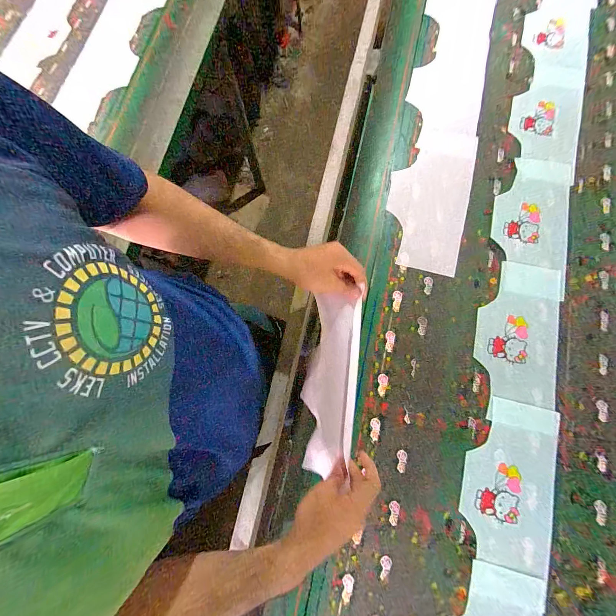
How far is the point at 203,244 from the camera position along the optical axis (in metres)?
0.419

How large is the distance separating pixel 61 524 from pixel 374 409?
0.429m

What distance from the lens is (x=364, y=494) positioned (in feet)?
1.312

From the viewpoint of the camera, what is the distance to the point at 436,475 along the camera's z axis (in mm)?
477

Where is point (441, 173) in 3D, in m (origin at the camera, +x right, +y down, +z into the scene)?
(0.278, -0.279, 0.608)

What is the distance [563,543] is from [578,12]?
113.9cm

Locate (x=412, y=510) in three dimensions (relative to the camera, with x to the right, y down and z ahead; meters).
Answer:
(0.167, 0.324, 0.468)

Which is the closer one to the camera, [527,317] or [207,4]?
[527,317]

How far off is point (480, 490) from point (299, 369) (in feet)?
1.149

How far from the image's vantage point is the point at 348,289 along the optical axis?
1.501 feet

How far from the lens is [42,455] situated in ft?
0.516

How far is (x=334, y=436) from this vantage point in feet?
1.598

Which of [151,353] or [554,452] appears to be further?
[554,452]

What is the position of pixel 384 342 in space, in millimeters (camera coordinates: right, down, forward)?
(138, 63, 529)

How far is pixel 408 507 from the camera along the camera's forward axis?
1.533 feet

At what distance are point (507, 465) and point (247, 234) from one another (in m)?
0.553

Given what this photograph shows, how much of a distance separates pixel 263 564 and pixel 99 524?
0.818 feet

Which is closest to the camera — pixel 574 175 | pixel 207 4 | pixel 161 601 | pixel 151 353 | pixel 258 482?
pixel 151 353

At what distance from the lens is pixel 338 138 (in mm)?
639

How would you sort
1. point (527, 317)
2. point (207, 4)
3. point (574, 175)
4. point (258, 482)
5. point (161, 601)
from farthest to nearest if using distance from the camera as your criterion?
point (207, 4) → point (574, 175) → point (527, 317) → point (258, 482) → point (161, 601)

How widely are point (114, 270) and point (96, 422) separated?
0.329 ft

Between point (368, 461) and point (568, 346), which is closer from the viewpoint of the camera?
point (368, 461)

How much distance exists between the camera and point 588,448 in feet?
1.610
